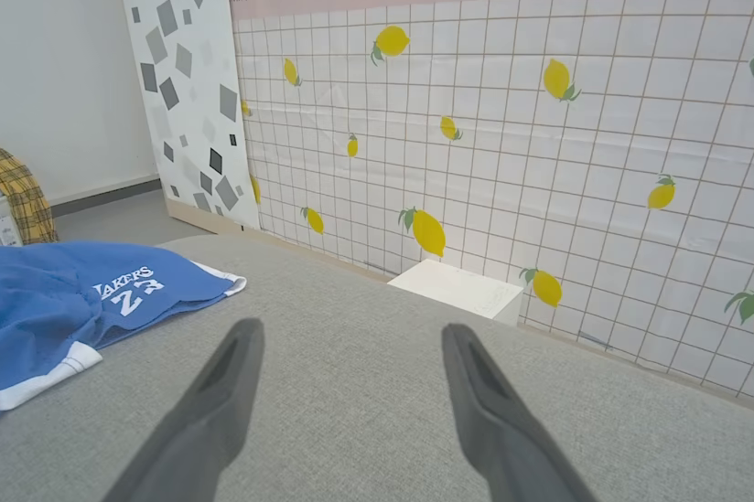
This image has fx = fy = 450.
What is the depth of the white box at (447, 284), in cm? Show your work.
Real size ≈ 22.5 cm
Edges: (405, 272), (518, 306)
Apparent size = √((518 - 405)² + (306 - 272)²) = 118 px
Depth = focal length × real size / apparent size = 450 × 22.5 / 118 = 85.8 cm
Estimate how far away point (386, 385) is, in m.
0.295
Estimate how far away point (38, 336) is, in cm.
30.9
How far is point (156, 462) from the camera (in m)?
0.071
